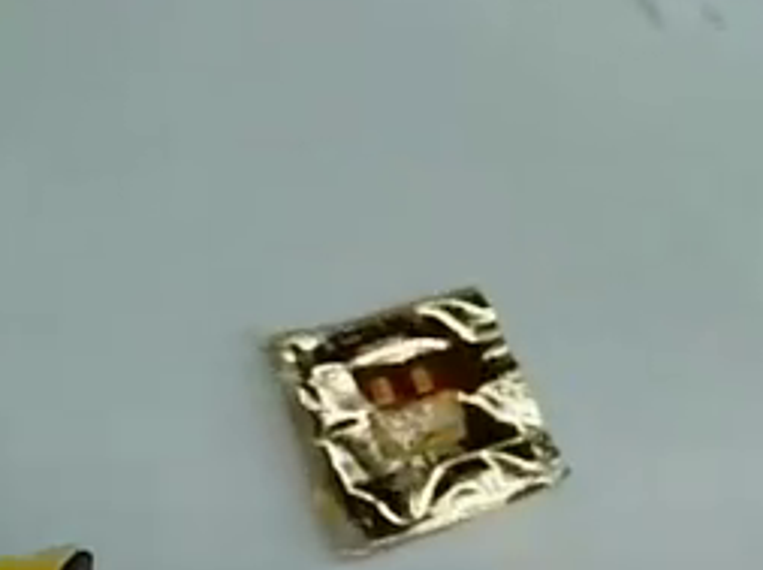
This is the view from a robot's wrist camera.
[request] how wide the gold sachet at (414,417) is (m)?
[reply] From the image, the width of the gold sachet at (414,417) is estimated at 0.060 m.
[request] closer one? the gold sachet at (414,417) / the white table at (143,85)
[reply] The gold sachet at (414,417) and the white table at (143,85) differ in depth, and the closer of them is the gold sachet.
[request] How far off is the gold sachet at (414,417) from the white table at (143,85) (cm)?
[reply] The distance from the white table at (143,85) to the gold sachet at (414,417) is 17.3 cm.
